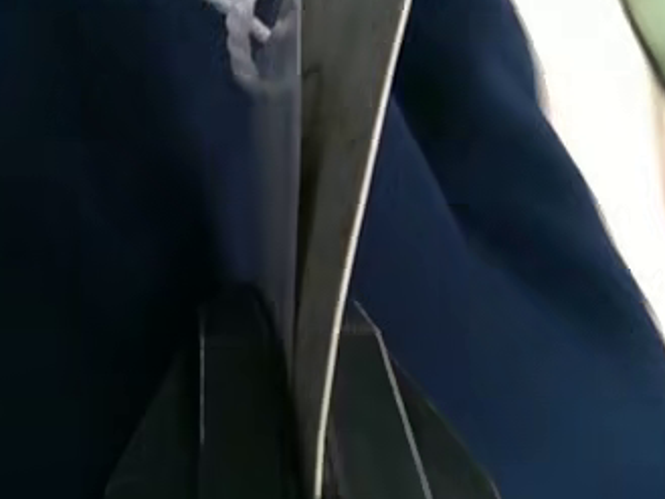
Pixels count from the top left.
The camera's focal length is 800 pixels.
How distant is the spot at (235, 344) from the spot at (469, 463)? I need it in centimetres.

2.2 centimeters.

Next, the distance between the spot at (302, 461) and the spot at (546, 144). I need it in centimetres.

12.9 centimeters.

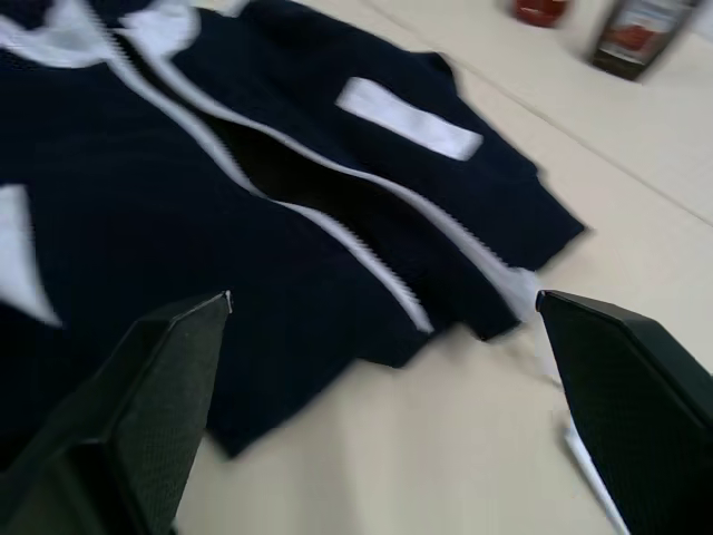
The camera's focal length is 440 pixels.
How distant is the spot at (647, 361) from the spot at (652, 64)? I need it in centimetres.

46.2 centimeters.

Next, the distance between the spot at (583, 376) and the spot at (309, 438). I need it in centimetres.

11.4 centimeters.

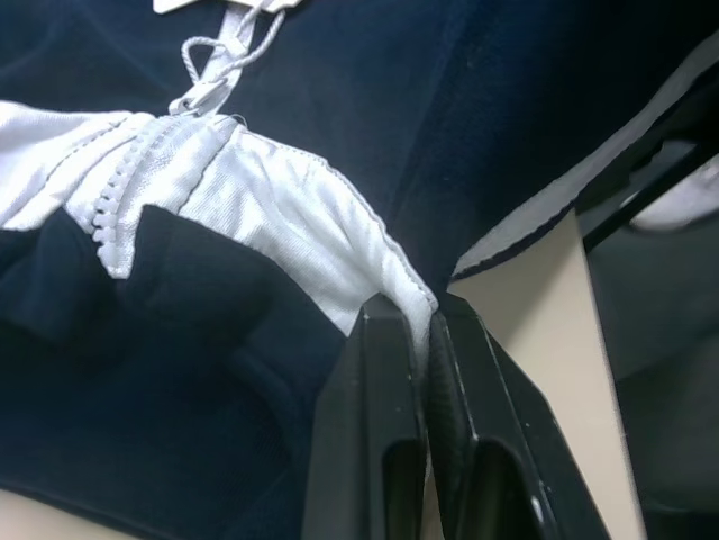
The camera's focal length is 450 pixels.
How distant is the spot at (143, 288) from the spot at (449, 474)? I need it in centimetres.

8.1 centimeters.

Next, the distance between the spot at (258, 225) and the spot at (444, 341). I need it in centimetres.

5.4 centimeters.

